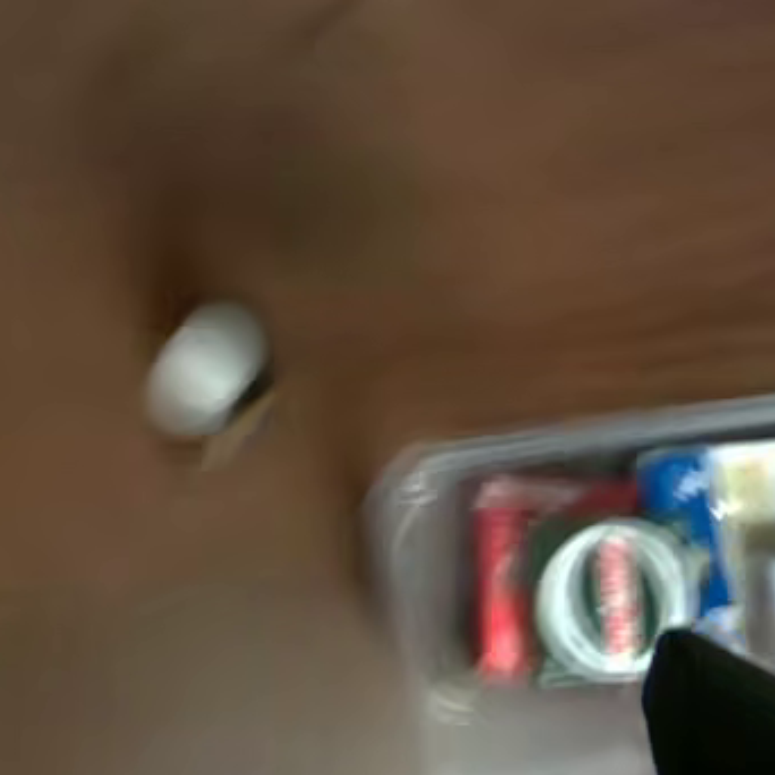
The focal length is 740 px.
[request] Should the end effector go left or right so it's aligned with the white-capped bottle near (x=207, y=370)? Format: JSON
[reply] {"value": "left"}
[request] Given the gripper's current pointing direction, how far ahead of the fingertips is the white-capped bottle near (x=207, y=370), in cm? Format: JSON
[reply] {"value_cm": 16.4}
